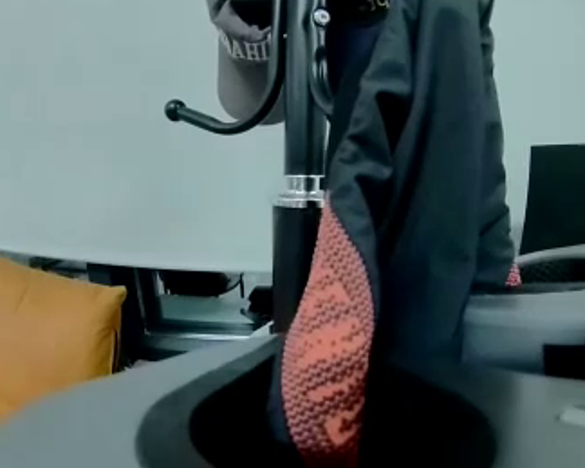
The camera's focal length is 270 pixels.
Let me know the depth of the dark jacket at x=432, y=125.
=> 3.8 inches
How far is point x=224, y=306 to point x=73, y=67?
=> 37.4 inches
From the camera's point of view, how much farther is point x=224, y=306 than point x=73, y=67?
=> 23.3 inches
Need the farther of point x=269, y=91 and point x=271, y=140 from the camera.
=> Point x=271, y=140
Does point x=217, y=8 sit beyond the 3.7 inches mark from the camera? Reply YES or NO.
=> YES
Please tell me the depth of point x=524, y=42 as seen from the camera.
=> 18.9 inches
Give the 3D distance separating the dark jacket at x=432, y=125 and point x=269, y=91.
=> 5.4 inches
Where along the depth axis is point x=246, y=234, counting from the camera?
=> 23.8 inches
